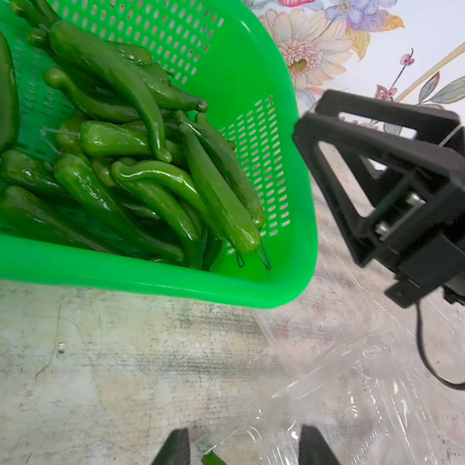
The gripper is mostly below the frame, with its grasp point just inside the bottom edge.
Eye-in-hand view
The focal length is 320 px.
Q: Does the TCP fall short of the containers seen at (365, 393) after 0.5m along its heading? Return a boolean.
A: False
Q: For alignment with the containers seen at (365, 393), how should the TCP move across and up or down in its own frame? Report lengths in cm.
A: 14.4 right / 22.1 down
